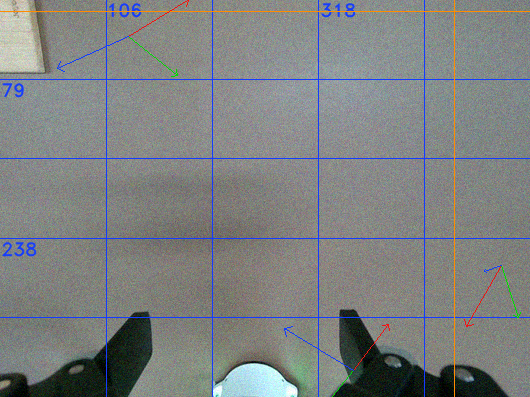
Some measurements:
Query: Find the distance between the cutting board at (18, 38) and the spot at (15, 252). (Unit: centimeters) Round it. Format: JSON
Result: {"result_cm": 41}
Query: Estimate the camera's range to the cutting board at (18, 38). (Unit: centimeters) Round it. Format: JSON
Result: {"result_cm": 55}
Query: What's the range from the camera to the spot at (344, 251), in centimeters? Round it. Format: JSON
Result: {"result_cm": 64}
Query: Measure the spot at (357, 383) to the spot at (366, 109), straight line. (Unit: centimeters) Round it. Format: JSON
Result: {"result_cm": 54}
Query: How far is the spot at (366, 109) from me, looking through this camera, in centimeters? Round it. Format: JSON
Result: {"result_cm": 57}
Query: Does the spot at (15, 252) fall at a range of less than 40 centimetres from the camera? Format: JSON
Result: {"result": false}
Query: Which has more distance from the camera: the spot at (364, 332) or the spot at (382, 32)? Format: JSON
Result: {"result": "spot at (382, 32)"}
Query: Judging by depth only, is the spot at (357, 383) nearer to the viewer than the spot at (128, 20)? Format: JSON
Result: {"result": true}
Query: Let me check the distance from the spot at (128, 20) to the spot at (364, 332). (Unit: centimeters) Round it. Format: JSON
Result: {"result_cm": 62}
